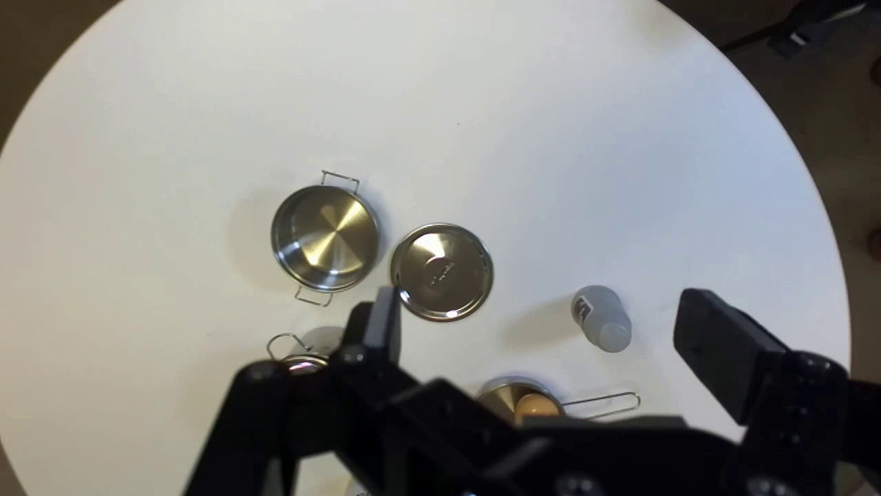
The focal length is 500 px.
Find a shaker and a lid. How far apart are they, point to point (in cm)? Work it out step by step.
Shaker: pixel (601, 317), depth ≈ 42.2 cm
Lid: pixel (442, 264), depth ≈ 48.4 cm
Gap in the image plane ≈ 14.0 cm
Depth gap = 48.4 - 42.2 = 6.2 cm
Total distance = √(gap in the image plane² + depth gap²) = √(14.0² + 6.2²) = 15.3 cm
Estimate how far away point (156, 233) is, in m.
0.51
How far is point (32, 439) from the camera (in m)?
0.59
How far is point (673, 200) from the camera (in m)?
0.45
